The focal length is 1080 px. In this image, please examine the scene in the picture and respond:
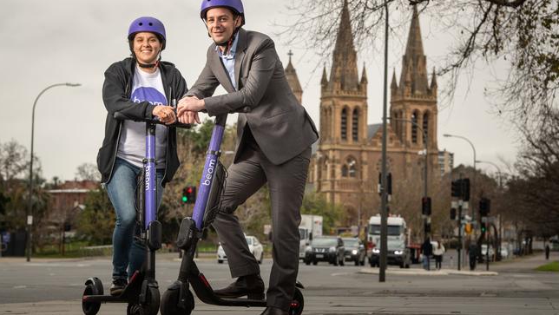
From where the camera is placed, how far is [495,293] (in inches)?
625

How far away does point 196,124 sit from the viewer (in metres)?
6.22

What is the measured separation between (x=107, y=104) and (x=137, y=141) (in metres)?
0.31

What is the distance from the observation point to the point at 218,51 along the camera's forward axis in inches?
246

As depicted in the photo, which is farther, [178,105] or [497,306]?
[497,306]

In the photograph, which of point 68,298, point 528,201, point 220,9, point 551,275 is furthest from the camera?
point 528,201

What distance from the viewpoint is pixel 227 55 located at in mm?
6238

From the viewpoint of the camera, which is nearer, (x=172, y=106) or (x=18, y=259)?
(x=172, y=106)

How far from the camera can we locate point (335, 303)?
11.2 meters

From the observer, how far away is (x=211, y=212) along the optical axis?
586 cm

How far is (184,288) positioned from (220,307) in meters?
4.22

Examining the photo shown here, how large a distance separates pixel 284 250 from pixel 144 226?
32.4 inches

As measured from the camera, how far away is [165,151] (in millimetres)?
6749

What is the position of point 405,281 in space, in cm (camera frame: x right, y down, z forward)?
(315, 309, 2696)

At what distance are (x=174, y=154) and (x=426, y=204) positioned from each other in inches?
1769

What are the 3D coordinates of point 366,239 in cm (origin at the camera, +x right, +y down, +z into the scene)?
(631, 590, 7826)

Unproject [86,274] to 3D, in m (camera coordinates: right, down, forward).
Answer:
(-4.69, 2.85, 26.29)

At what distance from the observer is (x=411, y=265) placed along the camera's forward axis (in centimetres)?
6601

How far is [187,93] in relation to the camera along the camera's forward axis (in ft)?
20.8

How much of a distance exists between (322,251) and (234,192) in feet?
157

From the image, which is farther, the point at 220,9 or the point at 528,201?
the point at 528,201

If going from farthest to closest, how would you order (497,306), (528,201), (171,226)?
1. (171,226)
2. (528,201)
3. (497,306)

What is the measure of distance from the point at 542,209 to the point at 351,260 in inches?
527
